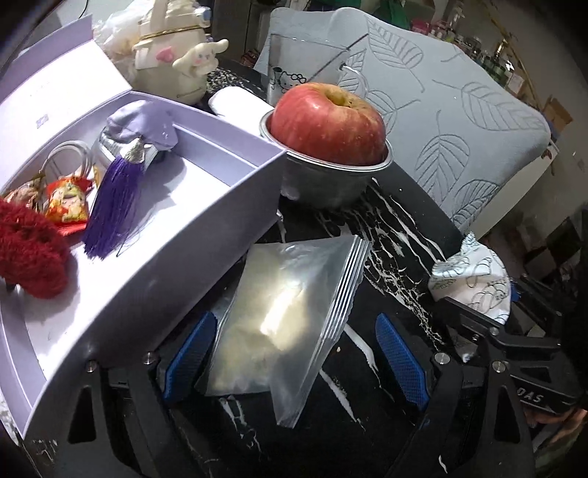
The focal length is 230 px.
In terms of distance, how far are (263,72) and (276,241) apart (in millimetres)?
779

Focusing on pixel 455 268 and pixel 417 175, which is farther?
pixel 417 175

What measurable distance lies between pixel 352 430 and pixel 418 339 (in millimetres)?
68

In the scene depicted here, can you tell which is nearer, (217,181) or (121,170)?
(121,170)

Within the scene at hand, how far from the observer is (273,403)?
97 millimetres

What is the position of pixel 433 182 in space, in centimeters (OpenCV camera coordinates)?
(21.9, -10.3, 29.2)

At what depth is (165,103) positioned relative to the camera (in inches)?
5.58

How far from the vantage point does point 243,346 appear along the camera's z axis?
10.7 centimetres

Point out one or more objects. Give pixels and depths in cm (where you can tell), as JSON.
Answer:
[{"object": "small red packet", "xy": [68, 202]}, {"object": "round metal cup", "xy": [330, 180], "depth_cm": 13.1}, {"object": "box", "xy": [205, 235], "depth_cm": 9.3}, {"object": "red apple", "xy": [326, 125], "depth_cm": 10.9}, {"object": "zip bag", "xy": [283, 316]}, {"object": "purple tassel", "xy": [114, 206], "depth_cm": 11.2}]

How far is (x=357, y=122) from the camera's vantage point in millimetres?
109

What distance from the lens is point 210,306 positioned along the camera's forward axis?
12.1 centimetres

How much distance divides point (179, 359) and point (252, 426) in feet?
0.192

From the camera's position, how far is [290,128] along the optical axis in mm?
118

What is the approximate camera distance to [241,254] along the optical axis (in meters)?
0.139

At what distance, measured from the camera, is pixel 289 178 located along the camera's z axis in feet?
0.455

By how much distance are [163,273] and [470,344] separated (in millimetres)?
177

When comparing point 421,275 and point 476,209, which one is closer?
point 421,275

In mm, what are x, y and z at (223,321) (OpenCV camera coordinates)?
(-38, 40, 116)
